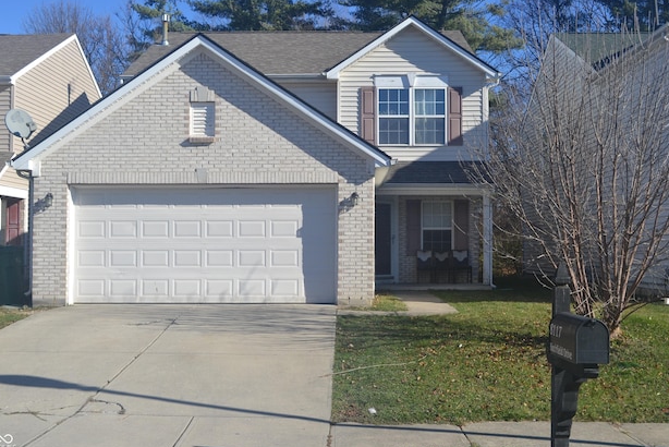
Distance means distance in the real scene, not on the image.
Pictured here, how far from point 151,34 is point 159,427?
1272 inches

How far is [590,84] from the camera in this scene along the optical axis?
9792 millimetres

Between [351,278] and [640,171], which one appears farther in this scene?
[351,278]

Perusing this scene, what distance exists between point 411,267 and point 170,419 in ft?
37.2

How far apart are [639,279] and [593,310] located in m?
0.71

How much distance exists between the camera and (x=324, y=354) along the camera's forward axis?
9933 millimetres

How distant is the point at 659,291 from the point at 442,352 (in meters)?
6.50

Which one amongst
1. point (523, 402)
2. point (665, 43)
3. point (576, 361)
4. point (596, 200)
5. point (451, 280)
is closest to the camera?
point (576, 361)

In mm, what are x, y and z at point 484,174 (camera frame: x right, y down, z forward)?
(3315, -1073, 16231)

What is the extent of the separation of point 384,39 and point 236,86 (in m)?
5.81

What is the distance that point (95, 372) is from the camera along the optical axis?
9.00m

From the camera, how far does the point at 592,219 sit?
9734mm

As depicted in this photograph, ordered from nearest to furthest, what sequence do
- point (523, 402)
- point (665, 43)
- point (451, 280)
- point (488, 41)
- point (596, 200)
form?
1. point (523, 402)
2. point (596, 200)
3. point (665, 43)
4. point (451, 280)
5. point (488, 41)

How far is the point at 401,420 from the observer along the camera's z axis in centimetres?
743

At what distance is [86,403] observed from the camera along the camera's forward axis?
25.7ft

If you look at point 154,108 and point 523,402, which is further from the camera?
point 154,108

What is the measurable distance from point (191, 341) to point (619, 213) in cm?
622

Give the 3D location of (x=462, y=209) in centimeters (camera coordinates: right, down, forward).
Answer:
(317, -34, 1814)

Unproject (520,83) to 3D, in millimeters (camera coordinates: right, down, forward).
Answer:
(3194, -2407, 12611)

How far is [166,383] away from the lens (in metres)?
8.61

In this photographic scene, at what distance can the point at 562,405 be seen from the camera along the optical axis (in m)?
5.23

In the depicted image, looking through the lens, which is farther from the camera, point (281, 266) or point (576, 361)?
point (281, 266)

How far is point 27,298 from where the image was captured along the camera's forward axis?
48.4 ft
